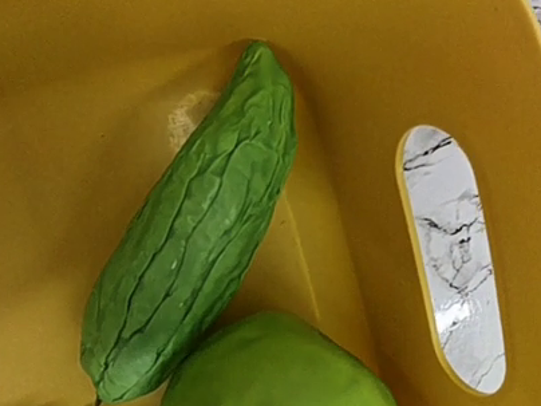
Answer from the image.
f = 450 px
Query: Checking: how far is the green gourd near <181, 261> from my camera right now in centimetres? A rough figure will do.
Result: 13 cm.
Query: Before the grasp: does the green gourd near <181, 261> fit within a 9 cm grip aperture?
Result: Yep.
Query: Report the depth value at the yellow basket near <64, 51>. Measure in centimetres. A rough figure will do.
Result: 11 cm.
